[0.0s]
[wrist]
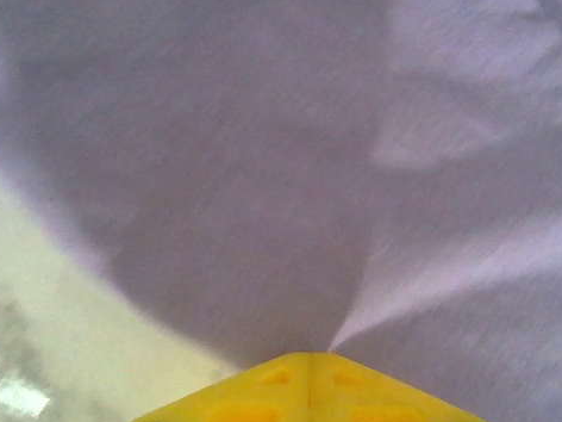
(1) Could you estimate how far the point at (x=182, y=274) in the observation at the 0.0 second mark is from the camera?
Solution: 0.093 meters.
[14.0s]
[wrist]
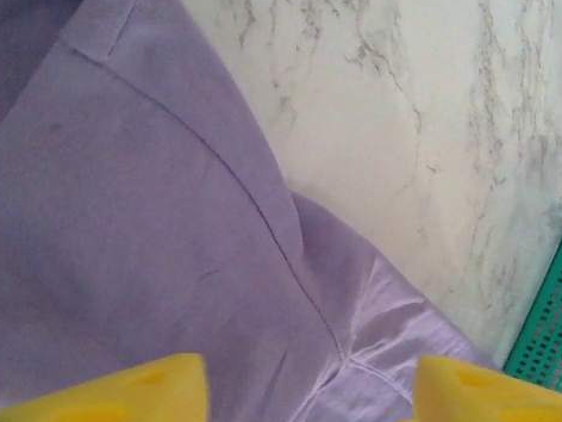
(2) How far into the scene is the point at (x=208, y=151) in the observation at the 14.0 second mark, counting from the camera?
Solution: 0.142 meters.
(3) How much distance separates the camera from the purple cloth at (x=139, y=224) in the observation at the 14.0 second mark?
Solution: 0.135 meters.
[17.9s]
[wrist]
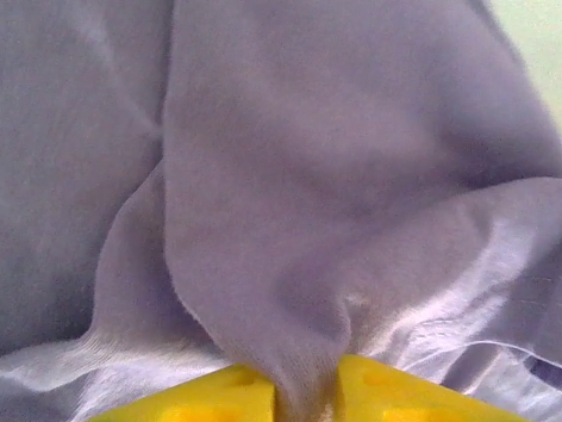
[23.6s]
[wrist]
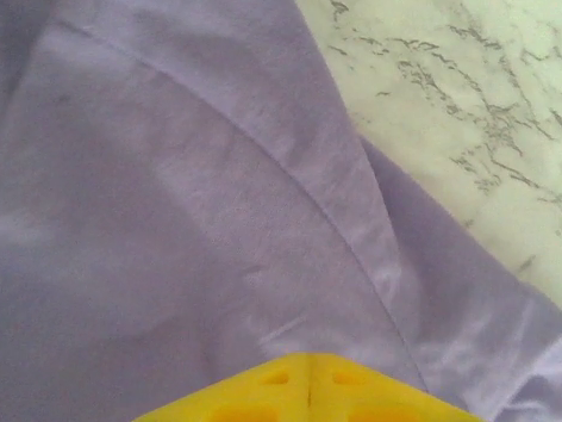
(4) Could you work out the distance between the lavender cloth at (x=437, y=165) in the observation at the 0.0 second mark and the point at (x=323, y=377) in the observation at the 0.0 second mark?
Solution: 0.051 meters.
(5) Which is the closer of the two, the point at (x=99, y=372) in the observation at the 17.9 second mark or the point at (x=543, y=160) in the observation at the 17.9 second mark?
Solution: The point at (x=99, y=372) in the observation at the 17.9 second mark.
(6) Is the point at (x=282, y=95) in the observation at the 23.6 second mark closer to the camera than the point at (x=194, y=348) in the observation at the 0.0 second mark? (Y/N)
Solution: N.
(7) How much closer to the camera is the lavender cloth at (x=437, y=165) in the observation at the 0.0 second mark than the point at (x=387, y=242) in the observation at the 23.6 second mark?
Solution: 0.047 meters.
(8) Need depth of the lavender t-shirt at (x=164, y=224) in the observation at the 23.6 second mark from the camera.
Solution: 0.138 meters.
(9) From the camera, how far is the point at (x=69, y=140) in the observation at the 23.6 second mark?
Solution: 0.129 meters.
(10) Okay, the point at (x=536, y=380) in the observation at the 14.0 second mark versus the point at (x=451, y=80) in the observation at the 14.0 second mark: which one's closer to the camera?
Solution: The point at (x=451, y=80) in the observation at the 14.0 second mark.
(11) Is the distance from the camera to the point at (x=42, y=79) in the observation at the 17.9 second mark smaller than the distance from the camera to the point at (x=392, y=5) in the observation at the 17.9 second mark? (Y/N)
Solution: Y.
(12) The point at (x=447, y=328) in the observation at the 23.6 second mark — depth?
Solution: 0.154 meters.
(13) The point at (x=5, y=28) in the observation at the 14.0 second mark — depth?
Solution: 0.111 meters.
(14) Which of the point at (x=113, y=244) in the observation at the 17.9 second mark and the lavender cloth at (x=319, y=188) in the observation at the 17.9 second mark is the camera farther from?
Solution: The lavender cloth at (x=319, y=188) in the observation at the 17.9 second mark.
